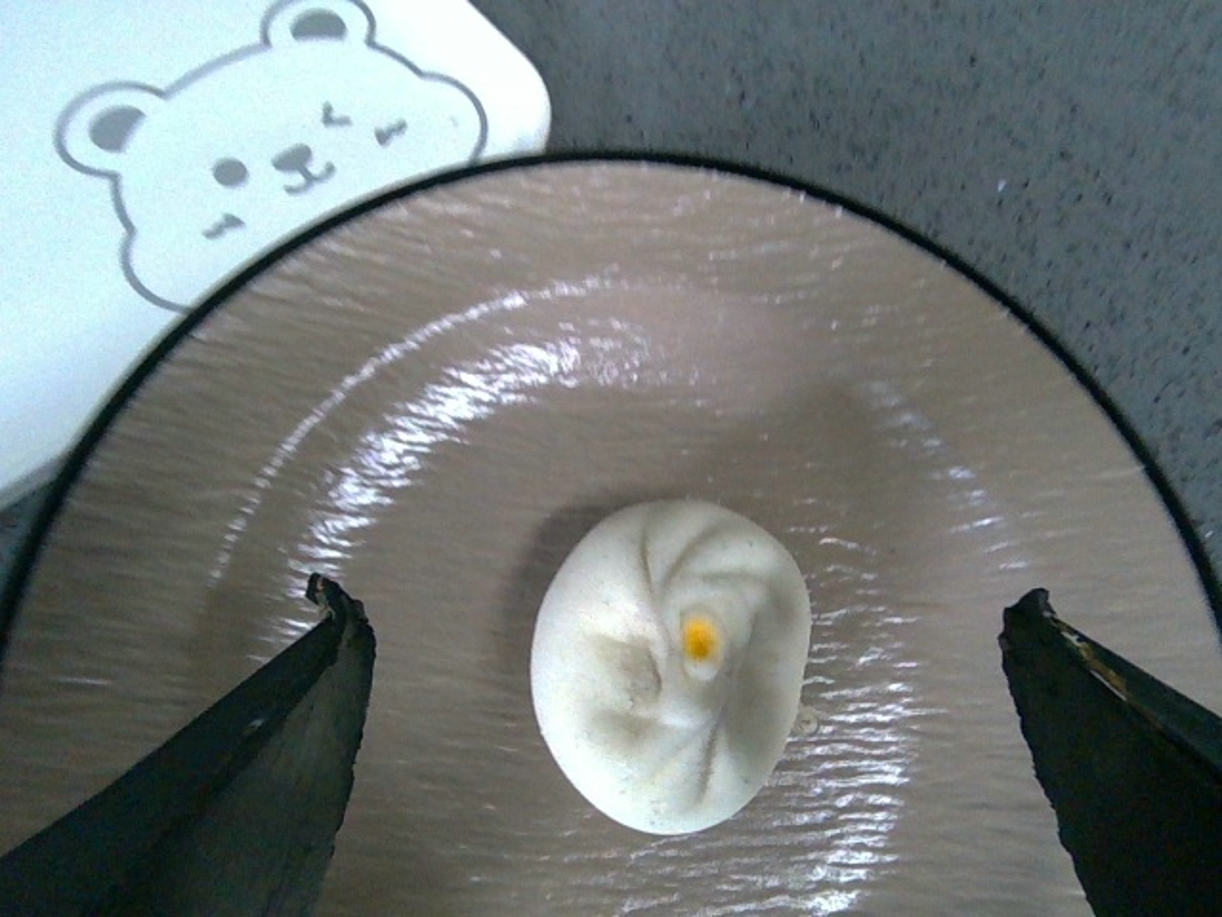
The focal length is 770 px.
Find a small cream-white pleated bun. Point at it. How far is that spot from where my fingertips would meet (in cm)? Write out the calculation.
Where the fingertips would meet: pixel (676, 630), depth ~ 10.2 cm
Small cream-white pleated bun: pixel (673, 669), depth ~ 12.5 cm
Ahead = object depth - fingertip depth = 12.5 - 10.2 = 2.3 cm
Right of the fingertips ~ 0.2 cm
Down from the fingertips ~ 1.1 cm
Straight-line distance = sqrt(ahead**2 + right**2 + down**2) = sqrt(2.3**2 + 0.2**2 + 1.1**2) = 2.6 cm
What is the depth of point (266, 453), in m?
0.145
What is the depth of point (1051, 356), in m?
0.153
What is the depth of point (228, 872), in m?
0.069
